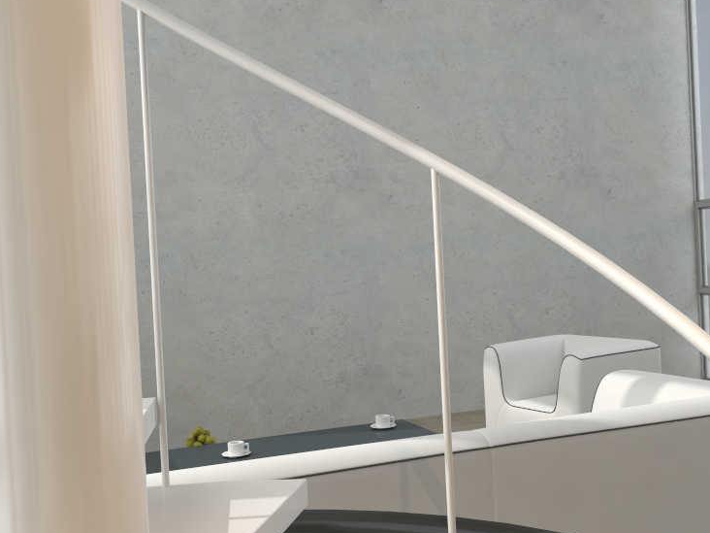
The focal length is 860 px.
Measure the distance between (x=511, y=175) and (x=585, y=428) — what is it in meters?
4.39

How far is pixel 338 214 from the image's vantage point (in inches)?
254

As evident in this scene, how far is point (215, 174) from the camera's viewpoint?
6137 mm

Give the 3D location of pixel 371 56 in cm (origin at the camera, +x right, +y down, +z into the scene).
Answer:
(13, -160, 656)

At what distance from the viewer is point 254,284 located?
20.4 ft

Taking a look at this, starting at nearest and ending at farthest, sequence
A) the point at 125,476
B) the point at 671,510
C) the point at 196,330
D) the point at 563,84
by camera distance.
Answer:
the point at 125,476 < the point at 671,510 < the point at 196,330 < the point at 563,84

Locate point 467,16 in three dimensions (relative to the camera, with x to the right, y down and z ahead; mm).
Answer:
(904, -2000, 6848)

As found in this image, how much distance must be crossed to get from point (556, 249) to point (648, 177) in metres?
1.15

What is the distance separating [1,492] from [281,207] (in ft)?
18.0

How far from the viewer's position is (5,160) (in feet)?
2.81

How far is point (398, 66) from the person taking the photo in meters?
6.63

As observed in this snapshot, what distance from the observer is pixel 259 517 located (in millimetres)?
1672

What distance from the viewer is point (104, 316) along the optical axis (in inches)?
35.5

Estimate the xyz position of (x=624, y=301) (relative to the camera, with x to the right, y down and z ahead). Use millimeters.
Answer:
(2330, 302, 7377)

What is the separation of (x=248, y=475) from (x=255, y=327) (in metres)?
3.83

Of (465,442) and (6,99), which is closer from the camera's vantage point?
(6,99)

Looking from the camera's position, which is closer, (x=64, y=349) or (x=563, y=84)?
(x=64, y=349)

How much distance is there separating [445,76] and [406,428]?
3.35m

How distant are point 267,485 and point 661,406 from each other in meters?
1.67

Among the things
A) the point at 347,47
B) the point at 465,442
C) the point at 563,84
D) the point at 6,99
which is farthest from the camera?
the point at 563,84

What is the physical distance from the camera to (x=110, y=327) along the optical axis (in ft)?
2.98

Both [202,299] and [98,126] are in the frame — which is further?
[202,299]

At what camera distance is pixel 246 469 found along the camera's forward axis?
96.2 inches
